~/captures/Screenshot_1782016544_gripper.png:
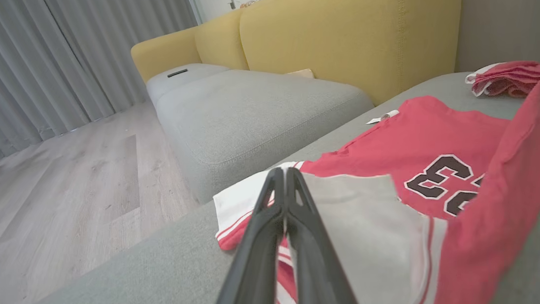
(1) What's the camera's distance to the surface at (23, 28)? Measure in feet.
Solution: about 8.5 feet
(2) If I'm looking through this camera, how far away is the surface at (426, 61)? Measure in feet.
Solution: about 2.2 feet
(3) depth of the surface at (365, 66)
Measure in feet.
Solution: about 2.4 feet
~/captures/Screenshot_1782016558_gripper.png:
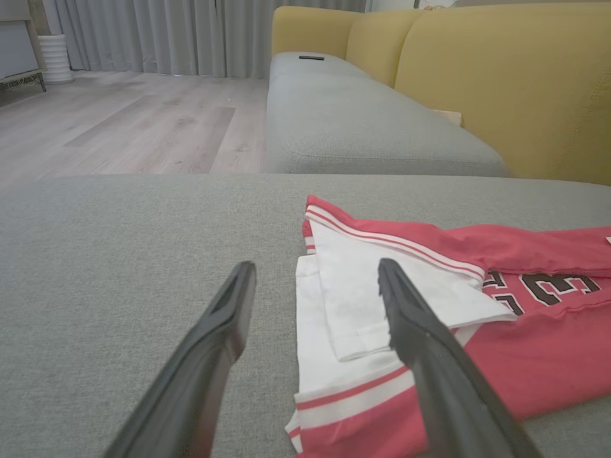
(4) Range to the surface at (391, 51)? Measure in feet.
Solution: about 5.3 feet
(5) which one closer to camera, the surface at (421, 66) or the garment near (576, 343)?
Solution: the garment near (576, 343)
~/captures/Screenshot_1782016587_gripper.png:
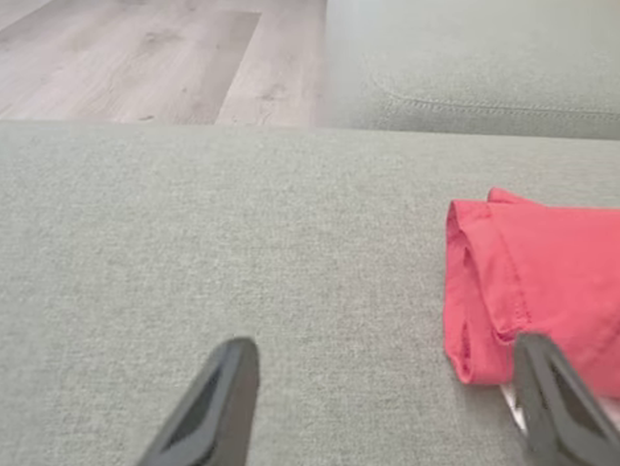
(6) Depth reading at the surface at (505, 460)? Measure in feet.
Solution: about 0.7 feet
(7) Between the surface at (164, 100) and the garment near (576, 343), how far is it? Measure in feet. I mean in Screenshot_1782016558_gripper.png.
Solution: about 9.1 feet
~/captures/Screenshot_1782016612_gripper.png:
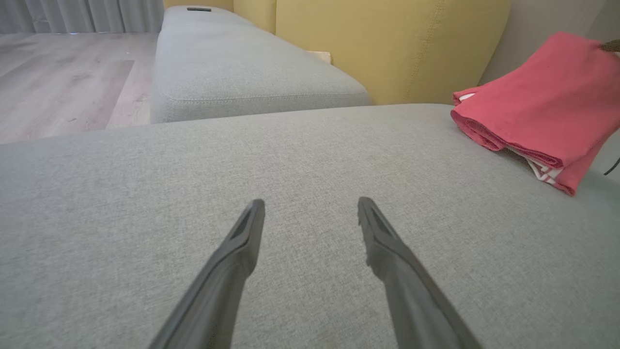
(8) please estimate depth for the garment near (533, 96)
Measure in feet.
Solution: about 1.0 feet
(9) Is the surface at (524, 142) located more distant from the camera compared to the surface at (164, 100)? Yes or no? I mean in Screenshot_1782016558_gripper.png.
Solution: no
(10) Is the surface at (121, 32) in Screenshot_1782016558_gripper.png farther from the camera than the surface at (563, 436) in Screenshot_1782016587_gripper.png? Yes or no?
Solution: yes
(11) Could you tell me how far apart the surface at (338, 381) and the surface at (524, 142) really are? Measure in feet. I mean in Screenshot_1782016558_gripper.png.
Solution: about 2.7 feet
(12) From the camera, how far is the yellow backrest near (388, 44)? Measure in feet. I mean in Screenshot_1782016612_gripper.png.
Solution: about 2.1 feet
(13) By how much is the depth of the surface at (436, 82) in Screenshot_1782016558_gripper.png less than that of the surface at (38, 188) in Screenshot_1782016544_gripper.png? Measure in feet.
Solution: 1.6 feet
